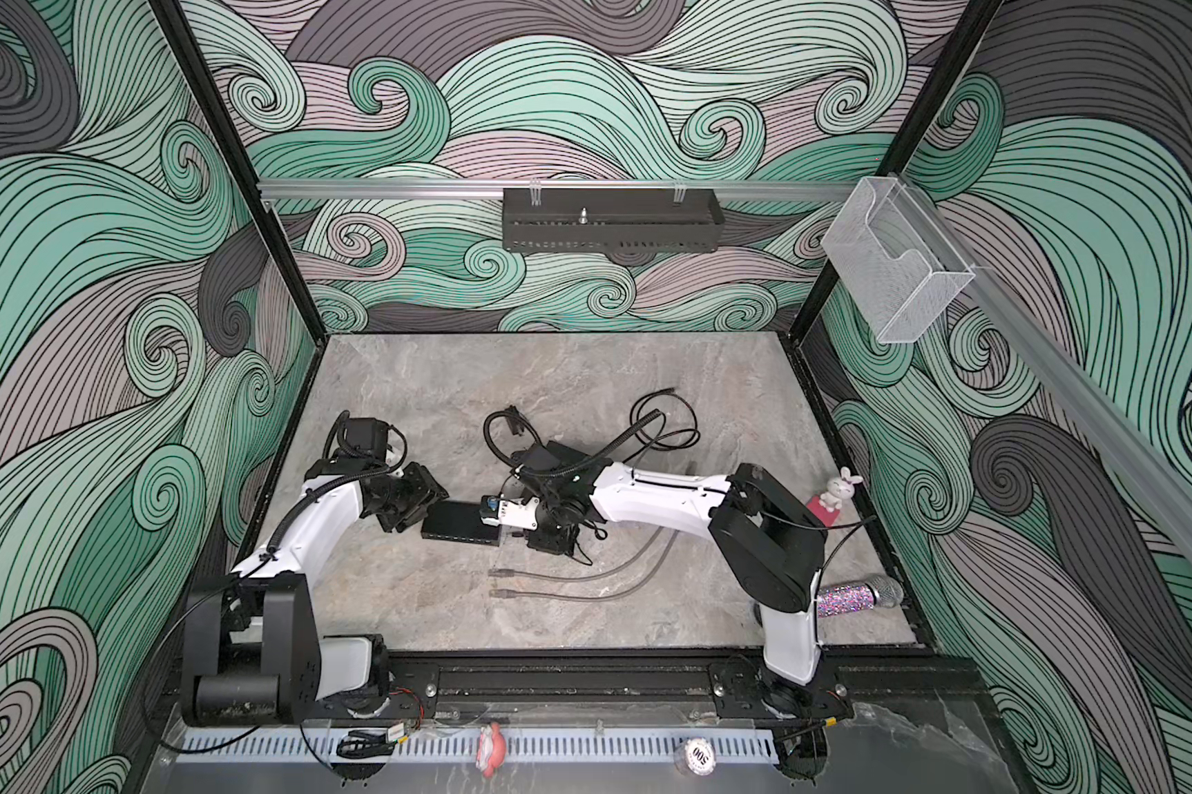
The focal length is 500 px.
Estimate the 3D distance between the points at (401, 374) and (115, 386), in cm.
55.4
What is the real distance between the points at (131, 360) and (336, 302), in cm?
54.7
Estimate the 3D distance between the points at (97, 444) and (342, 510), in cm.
35.3
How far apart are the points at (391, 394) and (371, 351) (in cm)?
15.7
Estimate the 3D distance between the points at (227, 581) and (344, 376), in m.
0.77
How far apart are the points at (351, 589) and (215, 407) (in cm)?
40.0
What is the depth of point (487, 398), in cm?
112.8
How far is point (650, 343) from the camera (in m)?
1.25
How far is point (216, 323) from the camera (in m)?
0.89
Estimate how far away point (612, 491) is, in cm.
62.4
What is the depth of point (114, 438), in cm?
67.8
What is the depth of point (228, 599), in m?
0.45
